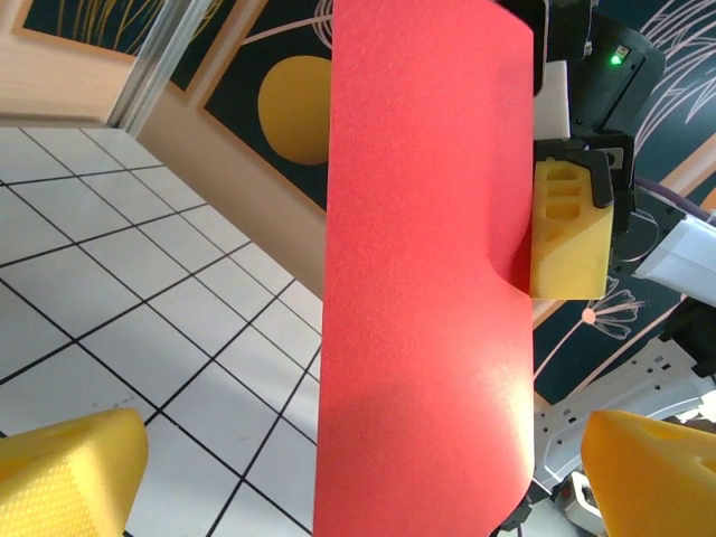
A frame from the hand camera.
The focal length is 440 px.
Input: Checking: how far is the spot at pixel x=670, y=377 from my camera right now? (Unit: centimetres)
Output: Maybe 43.3 cm.
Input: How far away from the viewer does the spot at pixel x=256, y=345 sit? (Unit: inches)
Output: Roughly 22.5 in.
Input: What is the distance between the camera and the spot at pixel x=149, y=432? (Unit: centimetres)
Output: The camera is 38.5 cm from the spot at pixel x=149, y=432.
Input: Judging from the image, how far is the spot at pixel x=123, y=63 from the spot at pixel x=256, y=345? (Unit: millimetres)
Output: Just about 532 mm.
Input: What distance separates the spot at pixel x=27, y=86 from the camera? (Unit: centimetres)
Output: 59.7 cm from the camera.
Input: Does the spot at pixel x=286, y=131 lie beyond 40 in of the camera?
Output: No.
